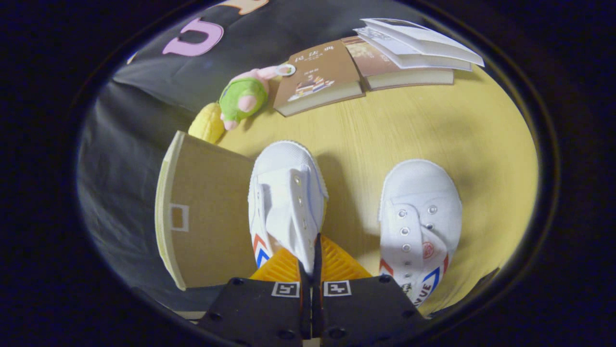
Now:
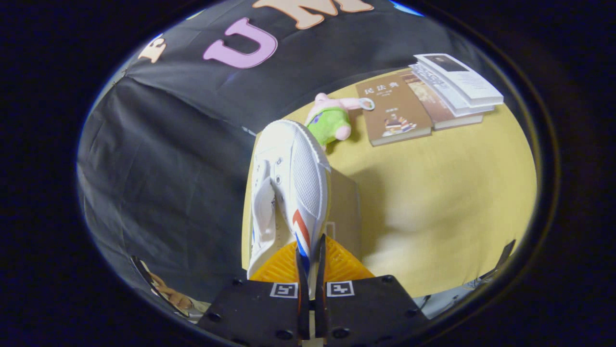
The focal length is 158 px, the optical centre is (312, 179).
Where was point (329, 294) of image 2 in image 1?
on the gripper
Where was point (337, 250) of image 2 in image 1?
on the gripper
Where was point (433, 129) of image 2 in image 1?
[366, 88]
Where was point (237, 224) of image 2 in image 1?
hidden
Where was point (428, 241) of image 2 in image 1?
hidden
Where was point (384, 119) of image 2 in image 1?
[298, 82]
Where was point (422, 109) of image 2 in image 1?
[351, 65]
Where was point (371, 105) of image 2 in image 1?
[291, 70]
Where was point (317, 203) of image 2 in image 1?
moved
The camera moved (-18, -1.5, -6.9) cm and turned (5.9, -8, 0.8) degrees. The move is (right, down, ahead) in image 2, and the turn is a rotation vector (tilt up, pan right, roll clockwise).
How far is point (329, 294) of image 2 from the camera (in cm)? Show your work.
In image 1: it moves with the camera, so can't triangulate
Estimated depth ≈ 5.7 cm
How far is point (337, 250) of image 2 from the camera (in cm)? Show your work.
In image 1: it moves with the camera, so can't triangulate
Estimated depth ≈ 11.5 cm
